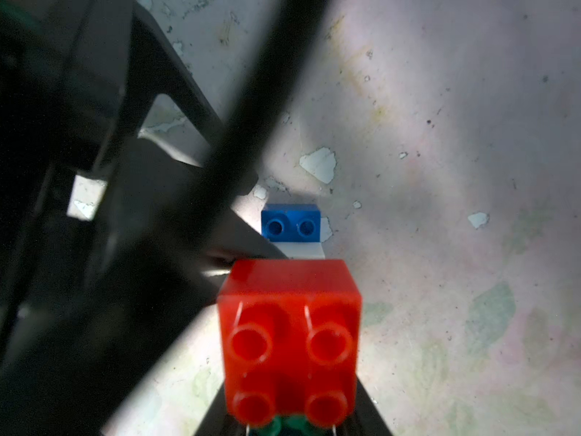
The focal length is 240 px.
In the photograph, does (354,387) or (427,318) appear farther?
(427,318)

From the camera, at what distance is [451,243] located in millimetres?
157

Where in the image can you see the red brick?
[291, 339]

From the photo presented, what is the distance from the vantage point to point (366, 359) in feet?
0.57

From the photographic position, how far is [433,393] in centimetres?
18.0

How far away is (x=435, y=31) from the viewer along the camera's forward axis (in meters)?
0.13

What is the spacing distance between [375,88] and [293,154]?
0.181 ft

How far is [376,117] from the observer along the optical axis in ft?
0.46

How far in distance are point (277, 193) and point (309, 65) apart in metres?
0.07

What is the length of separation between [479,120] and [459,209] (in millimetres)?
47

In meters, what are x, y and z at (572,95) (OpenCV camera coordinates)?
(0.154, -0.063, 0.141)

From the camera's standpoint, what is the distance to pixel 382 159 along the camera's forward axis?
145mm

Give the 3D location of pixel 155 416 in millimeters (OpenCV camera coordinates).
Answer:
(-103, 141, 180)

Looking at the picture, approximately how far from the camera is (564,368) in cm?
17.8

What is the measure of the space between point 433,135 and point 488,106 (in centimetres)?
3.2

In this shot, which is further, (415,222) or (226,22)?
(415,222)

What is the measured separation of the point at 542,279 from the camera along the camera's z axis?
0.16 m
